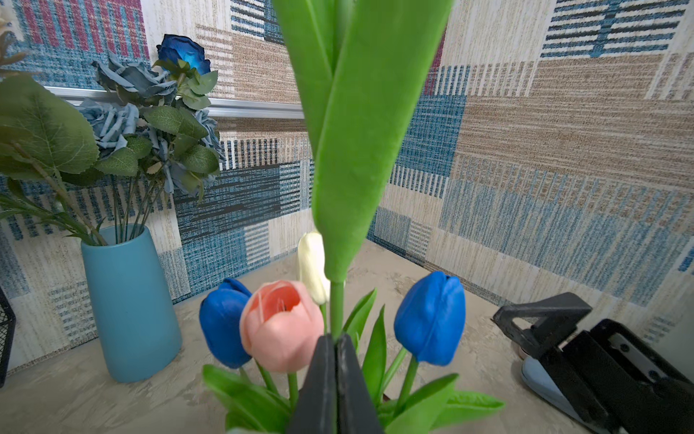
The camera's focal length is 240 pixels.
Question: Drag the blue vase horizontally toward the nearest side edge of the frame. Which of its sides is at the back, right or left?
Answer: Right.

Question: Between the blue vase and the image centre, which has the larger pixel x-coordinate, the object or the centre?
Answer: The centre.

